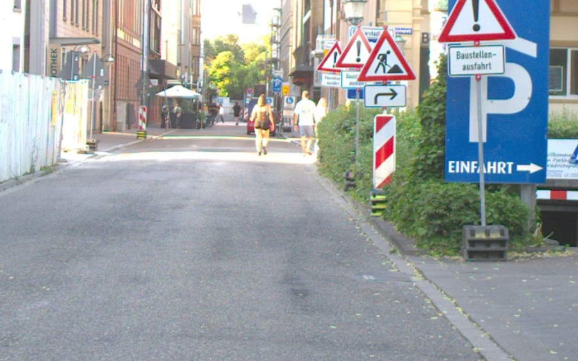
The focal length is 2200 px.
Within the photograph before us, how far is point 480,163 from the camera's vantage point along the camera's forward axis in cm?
2397

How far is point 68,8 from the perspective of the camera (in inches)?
2903

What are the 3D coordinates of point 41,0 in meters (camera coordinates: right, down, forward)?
(-7.86, -5.69, 69.38)

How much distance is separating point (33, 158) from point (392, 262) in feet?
62.0

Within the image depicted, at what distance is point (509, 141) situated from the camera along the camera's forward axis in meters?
23.9

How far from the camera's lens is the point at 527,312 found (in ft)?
57.1

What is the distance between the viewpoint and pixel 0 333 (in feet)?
48.4

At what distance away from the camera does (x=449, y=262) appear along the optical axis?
74.1ft

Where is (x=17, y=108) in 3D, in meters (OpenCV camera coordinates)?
(-4.73, -1.25, 38.13)

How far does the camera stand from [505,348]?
1497cm

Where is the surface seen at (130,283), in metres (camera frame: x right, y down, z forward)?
(-1.36, 0.88, 18.84)

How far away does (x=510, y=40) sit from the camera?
23.1 metres

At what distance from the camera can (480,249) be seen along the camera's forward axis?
923 inches
